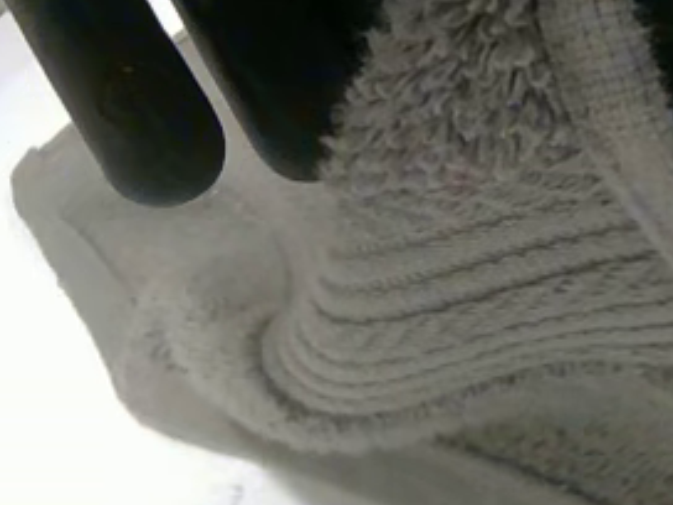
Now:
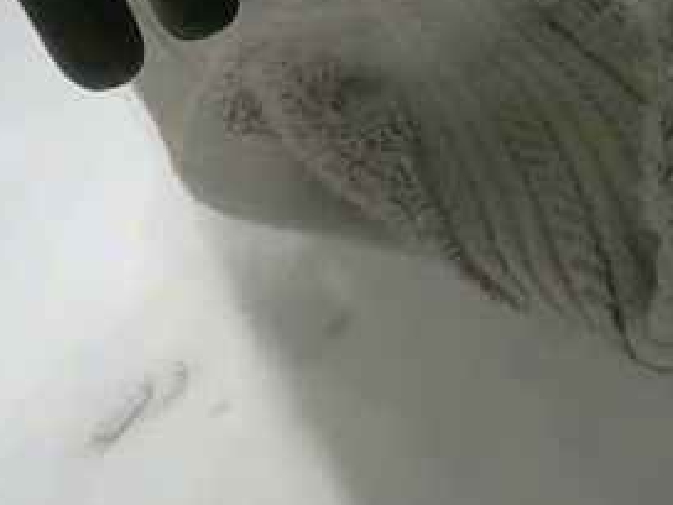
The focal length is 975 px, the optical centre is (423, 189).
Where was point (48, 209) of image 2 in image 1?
out of view
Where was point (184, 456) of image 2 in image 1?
out of view
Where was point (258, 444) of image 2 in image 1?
out of view
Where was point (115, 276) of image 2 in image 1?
out of view
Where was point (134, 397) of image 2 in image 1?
out of view
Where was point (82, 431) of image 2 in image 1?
out of view
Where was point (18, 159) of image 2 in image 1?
out of view
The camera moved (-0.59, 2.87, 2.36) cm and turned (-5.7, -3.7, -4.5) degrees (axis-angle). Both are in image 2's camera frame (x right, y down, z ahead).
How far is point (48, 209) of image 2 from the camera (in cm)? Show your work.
Match in image 1: out of view, so can't triangulate
Depth: about 29.0 cm
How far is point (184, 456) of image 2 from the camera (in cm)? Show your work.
Match in image 1: out of view, so can't triangulate
Depth: about 18.4 cm
